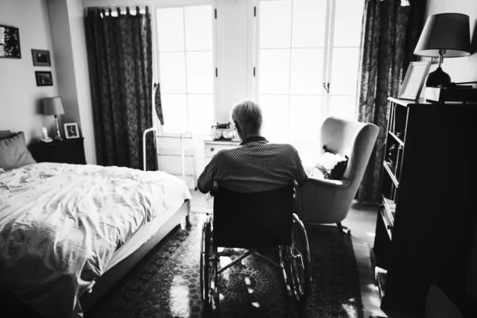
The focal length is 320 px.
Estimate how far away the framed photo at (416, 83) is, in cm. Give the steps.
Edge pixels: (421, 61), (407, 99)
Real size ≈ 29.4 cm
Apparent size = √((421 − 407)² + (99 − 61)²) = 40 px
Distance from the camera = focal length × real size ÷ apparent size = 320 × 29.4 ÷ 40 = 235.2 cm
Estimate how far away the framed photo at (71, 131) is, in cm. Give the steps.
Edge pixels: (70, 122), (72, 138)
Real size ≈ 21.7 cm
Apparent size = √((72 − 70)² + (138 − 122)²) = 16 px
Distance from the camera = focal length × real size ÷ apparent size = 320 × 21.7 ÷ 16 = 434.0 cm
